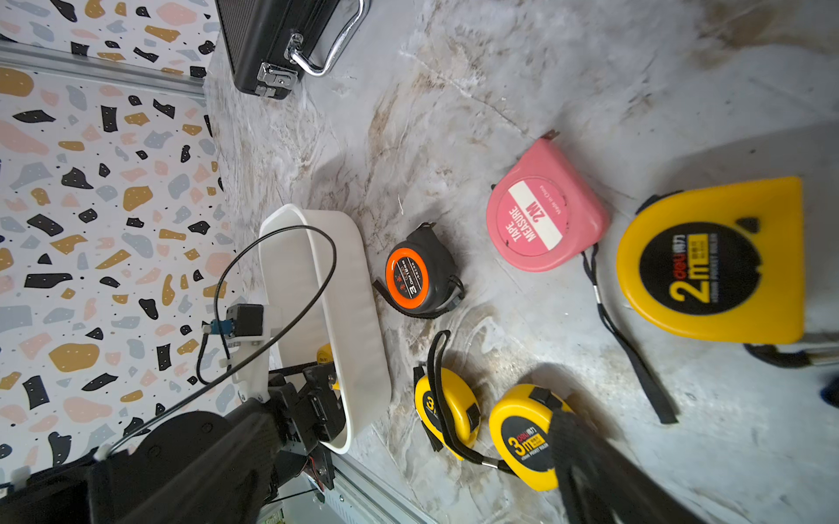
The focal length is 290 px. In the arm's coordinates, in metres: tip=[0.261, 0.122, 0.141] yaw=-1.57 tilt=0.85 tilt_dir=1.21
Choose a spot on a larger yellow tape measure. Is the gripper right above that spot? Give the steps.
Larger yellow tape measure: at (712, 263)
Going straight down, the gripper lands at: (566, 319)
Error right in the picture ≈ 0.058 m
Error up in the picture ≈ 0.045 m
Picture right, in the arm's axes = (cos(yaw), sin(yaw)) = (cos(-1.57), sin(-1.57)) = (0.001, -1.000)
Picture up, in the arm's axes = (-sin(yaw), cos(yaw)) = (1.000, 0.001)
Move = error right × picture right + error up × picture up = 0.058 × (0.001, -1.000) + 0.045 × (1.000, 0.001) = (0.045, -0.058) m
Target = tip + move = (0.261, 0.122) + (0.045, -0.058) = (0.306, 0.064) m
Length of the move = √(0.045² + (-0.058)²) = 0.073 m
Lined up (within 0.02 m)? 0.073 ≥ 0.02, so no
